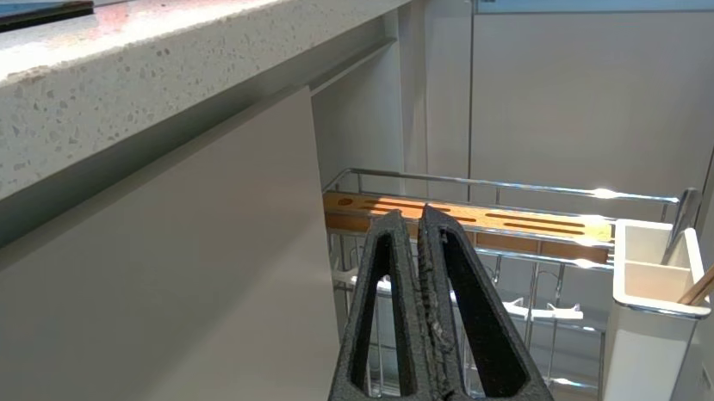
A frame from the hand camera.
What is the depth value of the spot at 42,285 in cm? Leave out the unit. -> 25.4
Of the two, the spot at 330,349 and the spot at 496,95, which one is farther back? -> spot at 496,95
Is the distance from the camera to the spot at 657,106 smaller than the distance from the camera to the spot at 87,37? -> no
I'm checking: the spot at 506,68 further than 150 centimetres from the camera? -> no
What's the distance to the spot at 548,237 from the camera position in cm? Leave out the unit. -> 62.9
